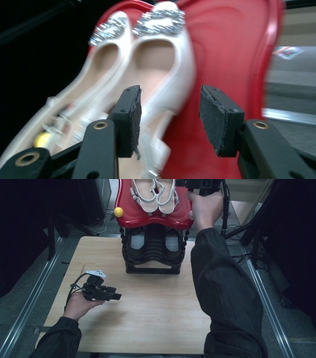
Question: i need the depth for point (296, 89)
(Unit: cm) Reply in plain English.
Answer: 57.4 centimeters.

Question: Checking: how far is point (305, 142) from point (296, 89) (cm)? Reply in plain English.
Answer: Around 21.2 centimeters.

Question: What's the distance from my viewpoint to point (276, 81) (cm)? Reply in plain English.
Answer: Maybe 62.0 centimeters.

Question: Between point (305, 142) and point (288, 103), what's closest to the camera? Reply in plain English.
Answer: Point (305, 142) is the nearer one.

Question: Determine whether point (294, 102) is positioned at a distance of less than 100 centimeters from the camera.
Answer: Yes

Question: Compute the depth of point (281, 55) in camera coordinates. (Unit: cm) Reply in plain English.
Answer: The camera is 70.9 centimeters from point (281, 55).

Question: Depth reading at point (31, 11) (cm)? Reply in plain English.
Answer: 52.7 centimeters.

